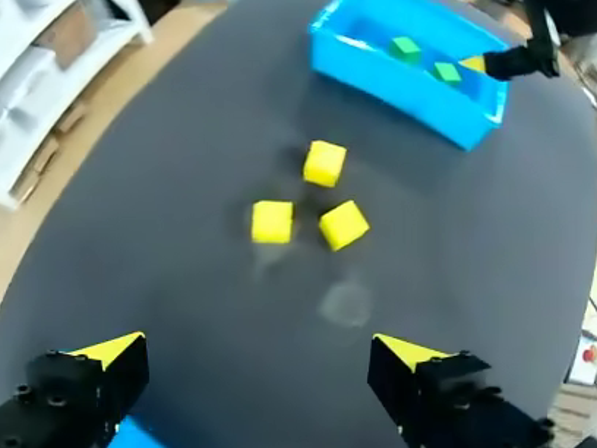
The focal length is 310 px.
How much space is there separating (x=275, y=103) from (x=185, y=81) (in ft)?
0.417

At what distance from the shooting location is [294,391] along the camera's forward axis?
0.255 m

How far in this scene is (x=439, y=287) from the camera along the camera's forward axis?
28.4cm

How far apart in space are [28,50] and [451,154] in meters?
1.602

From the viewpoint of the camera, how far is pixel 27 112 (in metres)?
0.849

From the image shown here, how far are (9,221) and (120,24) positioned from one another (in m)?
1.160

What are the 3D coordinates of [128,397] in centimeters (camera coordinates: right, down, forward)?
(-5.3, 5.6, 7.6)

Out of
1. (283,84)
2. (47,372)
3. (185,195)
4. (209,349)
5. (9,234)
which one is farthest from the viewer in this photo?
(9,234)

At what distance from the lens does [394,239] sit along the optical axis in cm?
29.7

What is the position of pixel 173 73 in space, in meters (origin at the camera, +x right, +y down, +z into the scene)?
(-0.161, -0.203, 0.353)

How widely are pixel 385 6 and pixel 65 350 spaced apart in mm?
606

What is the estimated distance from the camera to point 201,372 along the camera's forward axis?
25.6 cm

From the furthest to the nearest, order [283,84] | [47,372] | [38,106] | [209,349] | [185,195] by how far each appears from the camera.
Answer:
1. [38,106]
2. [283,84]
3. [185,195]
4. [209,349]
5. [47,372]

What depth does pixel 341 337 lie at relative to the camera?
0.270 metres

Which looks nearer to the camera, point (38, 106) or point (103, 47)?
point (38, 106)

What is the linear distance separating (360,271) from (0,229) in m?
1.676

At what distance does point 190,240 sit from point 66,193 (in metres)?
0.187

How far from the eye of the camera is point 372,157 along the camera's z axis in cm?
32.1

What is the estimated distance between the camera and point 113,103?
119.8 cm

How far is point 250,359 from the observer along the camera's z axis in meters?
0.262

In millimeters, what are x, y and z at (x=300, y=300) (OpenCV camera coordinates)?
(3, 71, 279)

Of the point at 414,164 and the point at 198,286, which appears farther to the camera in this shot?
the point at 414,164

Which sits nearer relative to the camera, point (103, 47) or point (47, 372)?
point (47, 372)
